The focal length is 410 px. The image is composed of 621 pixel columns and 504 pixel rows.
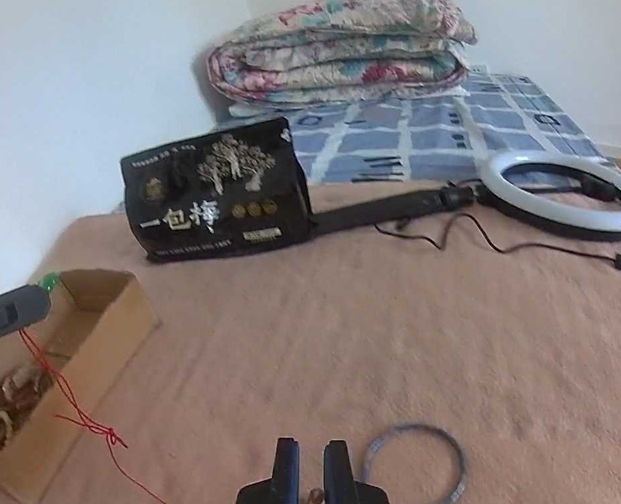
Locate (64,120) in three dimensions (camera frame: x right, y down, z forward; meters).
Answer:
(-0.493, -0.299, 0.709)

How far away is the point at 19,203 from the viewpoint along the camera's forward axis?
0.61m

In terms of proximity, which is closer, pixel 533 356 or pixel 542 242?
pixel 533 356

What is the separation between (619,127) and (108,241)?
179.2cm

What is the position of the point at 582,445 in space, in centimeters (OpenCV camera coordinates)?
(19.4, 12.3, 21.7)

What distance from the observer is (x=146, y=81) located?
0.94 meters

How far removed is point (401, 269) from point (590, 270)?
0.693 ft

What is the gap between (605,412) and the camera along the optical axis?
23.2cm

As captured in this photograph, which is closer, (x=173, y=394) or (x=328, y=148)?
(x=173, y=394)

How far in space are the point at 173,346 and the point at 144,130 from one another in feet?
2.44

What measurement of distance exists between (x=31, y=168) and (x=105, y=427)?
1.873ft

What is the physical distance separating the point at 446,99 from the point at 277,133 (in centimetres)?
74.5

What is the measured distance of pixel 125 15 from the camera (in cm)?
84.6

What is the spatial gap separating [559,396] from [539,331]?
0.07m

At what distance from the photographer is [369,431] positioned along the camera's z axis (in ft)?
0.88

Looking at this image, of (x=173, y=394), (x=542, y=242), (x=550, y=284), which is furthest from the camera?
(x=542, y=242)

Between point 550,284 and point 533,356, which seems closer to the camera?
point 533,356

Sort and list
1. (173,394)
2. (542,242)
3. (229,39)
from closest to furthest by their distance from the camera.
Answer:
(173,394) → (542,242) → (229,39)

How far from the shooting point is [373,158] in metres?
0.73

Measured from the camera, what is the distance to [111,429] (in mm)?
311

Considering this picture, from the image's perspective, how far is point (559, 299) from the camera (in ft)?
1.12

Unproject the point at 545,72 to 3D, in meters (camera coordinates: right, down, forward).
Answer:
(0.880, -0.742, 1.286)

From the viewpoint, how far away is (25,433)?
25.0 cm
